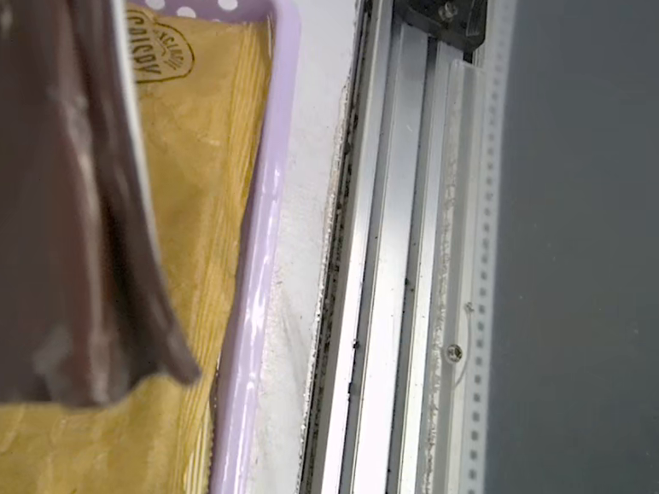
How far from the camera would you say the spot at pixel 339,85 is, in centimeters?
37.6 centimeters.
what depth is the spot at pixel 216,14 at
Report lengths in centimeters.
25.3 centimeters from the camera.
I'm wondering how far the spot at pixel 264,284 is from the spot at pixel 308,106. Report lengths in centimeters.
I'd say 17.1 centimeters.
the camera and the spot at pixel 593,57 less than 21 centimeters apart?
no
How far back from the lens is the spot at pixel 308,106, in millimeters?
It's 360 millimeters away.
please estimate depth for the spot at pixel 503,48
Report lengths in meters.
That's 0.465 meters.
